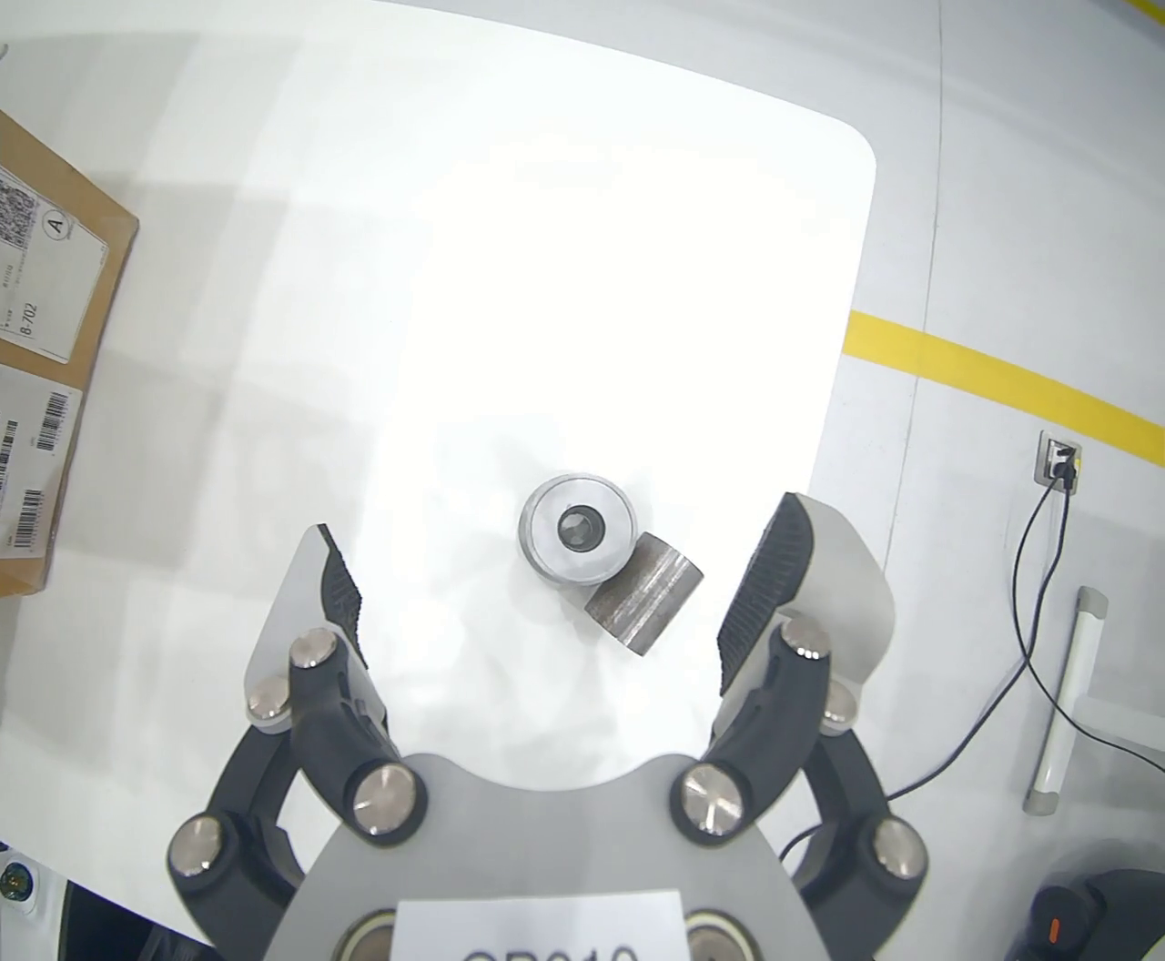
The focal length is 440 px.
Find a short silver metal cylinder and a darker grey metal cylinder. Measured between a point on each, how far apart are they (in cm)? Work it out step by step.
Short silver metal cylinder: at (575, 541), depth ≈ 19.1 cm
Darker grey metal cylinder: at (644, 592), depth ≈ 20.7 cm
Gap across the image ≈ 4.3 cm
Depth gap = 20.7 - 19.1 = 1.6 cm
Total distance = sqrt(gap across the image^2 + depth gap^2) = sqrt(4.3^2 + 1.6^2) = 4.6 cm
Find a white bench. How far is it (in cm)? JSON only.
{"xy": [548, 227], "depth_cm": 25.3}
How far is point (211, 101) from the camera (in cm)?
25.7
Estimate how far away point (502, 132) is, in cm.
25.7
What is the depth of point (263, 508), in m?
0.24
